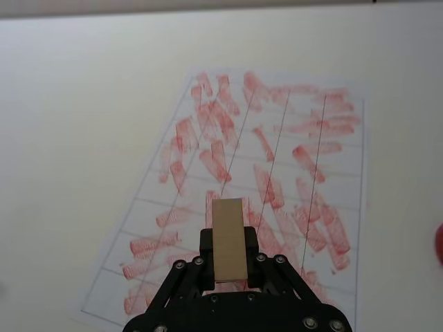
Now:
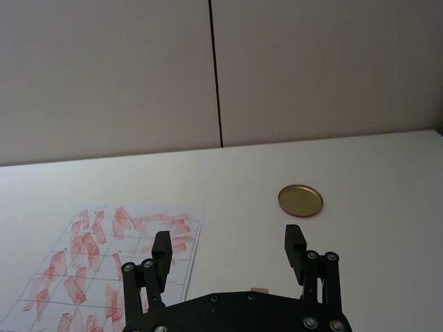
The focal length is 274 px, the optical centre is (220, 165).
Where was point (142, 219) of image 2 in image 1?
[283, 90]
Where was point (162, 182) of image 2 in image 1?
[299, 45]
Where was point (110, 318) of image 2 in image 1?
[268, 204]
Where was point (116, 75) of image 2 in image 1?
out of view
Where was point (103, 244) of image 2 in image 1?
[237, 116]
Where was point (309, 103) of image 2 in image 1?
out of view
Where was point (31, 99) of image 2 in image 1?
out of view
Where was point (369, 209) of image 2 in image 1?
out of view
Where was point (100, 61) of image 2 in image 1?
out of view
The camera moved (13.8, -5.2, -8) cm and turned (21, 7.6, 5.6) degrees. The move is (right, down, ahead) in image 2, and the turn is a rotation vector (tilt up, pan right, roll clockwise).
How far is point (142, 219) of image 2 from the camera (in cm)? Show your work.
Match in image 1: (283, 90)
Lens distortion: small
Corrected for the turn = (283, 90) rotated by (-21, -7.6, -5.6) degrees = (242, 189)
Disparity in x = 242 - 142 = 100 px
Pixels from centre = 242 - 220 = 22 px
Depth = (focal length * move right - pixels from centre * move ahead) / disparity = (274 * 13.8 - 22 * (-8)) / 100 = (3781.2 - (-176)) / 100 = 3957.2 / 100 = 39.6 cm
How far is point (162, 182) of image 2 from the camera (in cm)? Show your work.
Match in image 1: (299, 45)
Lens distortion: small
Corrected for the turn = (299, 45) rotated by (-21, -7.6, -5.6) degrees = (250, 149)
Disparity in x = 250 - 162 = 88 px
Pixels from centre = 250 - 220 = 30 px
Depth = (focal length * move right - pixels from centre * move ahead) / disparity = (274 * 13.8 - 30 * (-8)) / 88 = (3781.2 - (-240)) / 88 = 4021.2 / 88 = 45.7 cm
